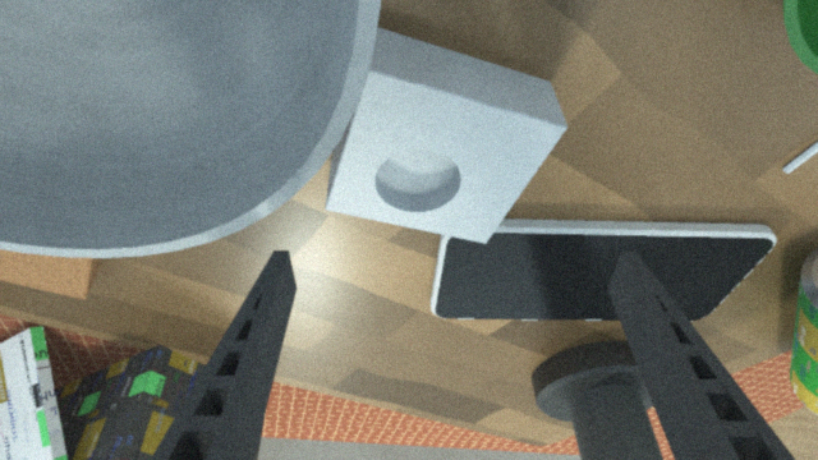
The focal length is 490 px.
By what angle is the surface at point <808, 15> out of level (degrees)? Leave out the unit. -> 58
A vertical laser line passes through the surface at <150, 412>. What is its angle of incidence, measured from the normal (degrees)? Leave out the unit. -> 90
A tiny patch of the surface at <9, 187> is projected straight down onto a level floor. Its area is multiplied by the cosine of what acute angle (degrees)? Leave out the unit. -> 78
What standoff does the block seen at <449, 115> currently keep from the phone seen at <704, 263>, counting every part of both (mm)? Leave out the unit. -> 11
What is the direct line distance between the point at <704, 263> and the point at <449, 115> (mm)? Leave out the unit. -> 169
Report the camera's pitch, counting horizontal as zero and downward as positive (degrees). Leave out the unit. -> 42
